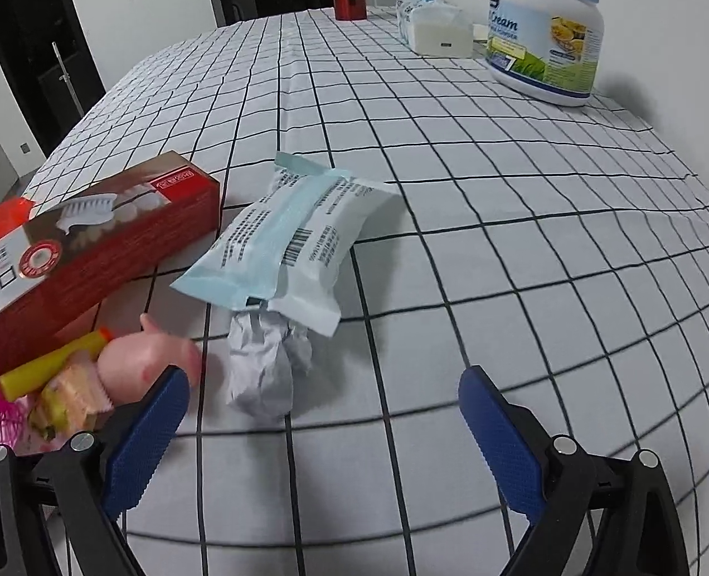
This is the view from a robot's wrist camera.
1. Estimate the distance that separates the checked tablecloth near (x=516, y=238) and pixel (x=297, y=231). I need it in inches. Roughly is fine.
5
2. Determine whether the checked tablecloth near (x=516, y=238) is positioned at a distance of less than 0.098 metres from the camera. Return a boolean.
false
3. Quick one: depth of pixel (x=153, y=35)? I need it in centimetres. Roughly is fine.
142
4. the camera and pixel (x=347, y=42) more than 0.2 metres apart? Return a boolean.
true
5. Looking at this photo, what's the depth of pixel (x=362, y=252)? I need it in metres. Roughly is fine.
0.18
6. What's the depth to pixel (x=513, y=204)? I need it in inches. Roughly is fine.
8
